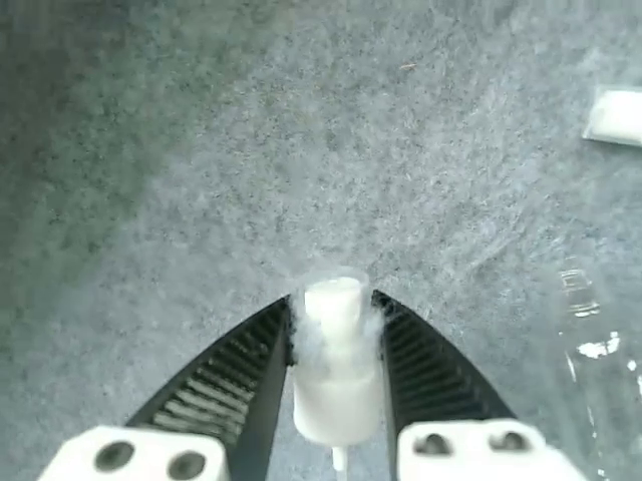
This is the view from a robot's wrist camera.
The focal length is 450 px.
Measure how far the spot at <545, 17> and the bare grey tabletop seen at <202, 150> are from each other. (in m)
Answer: It comes to 0.135 meters.
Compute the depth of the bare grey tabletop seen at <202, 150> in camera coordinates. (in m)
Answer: Roughly 0.191 meters from the viewpoint.
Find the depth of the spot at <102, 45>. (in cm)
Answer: About 18.8 centimeters from the camera.
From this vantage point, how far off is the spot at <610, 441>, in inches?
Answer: Somewhere near 7.2 inches.
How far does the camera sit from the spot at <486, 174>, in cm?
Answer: 16.7 centimeters.
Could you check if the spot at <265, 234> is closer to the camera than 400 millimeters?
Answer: yes
